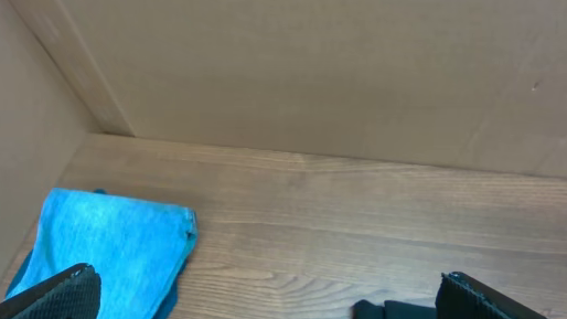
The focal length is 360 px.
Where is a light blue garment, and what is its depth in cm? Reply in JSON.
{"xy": [129, 235], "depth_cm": 55.5}
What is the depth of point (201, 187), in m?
0.713
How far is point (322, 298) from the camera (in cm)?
57.6
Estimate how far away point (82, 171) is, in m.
0.752
